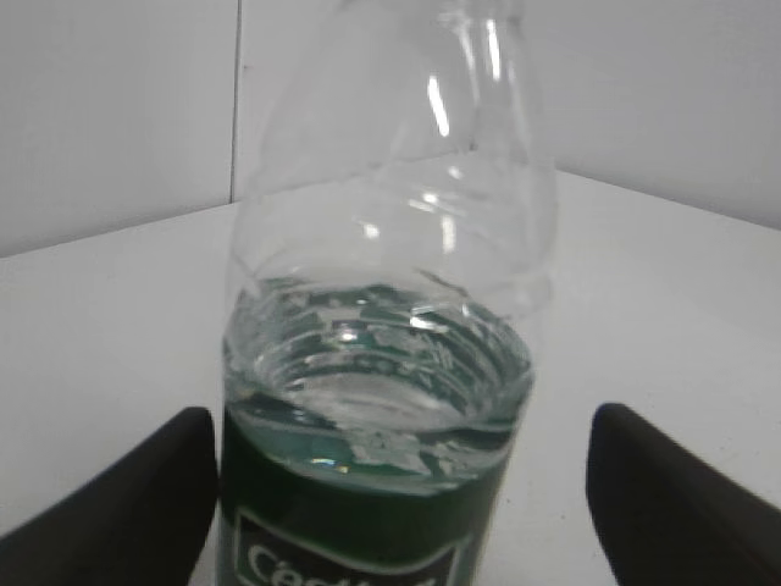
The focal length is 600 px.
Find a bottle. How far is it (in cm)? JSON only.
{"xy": [394, 232], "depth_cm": 42.8}
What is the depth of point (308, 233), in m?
0.399
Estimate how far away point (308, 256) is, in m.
0.365
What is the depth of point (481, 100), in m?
0.691
